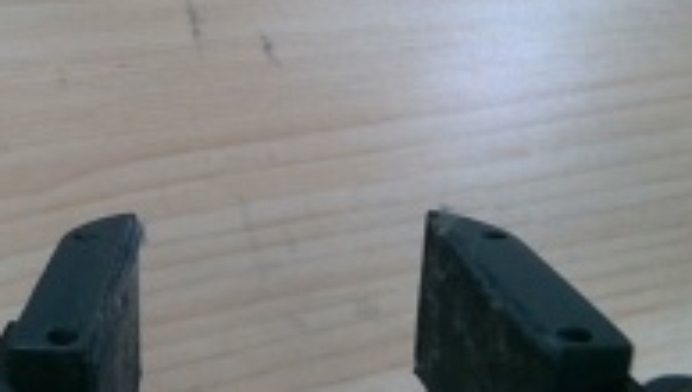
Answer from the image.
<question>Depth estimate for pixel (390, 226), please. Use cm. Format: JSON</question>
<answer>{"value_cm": 19.7}</answer>
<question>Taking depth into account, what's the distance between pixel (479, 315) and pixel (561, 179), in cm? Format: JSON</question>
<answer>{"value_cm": 13.2}</answer>
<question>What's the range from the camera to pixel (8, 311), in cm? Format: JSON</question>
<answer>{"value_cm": 16.4}</answer>
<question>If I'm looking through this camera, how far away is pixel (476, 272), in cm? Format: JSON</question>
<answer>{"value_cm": 9.3}</answer>
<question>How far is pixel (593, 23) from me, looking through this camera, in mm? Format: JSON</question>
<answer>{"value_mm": 271}</answer>
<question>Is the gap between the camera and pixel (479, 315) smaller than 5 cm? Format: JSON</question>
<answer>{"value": false}</answer>
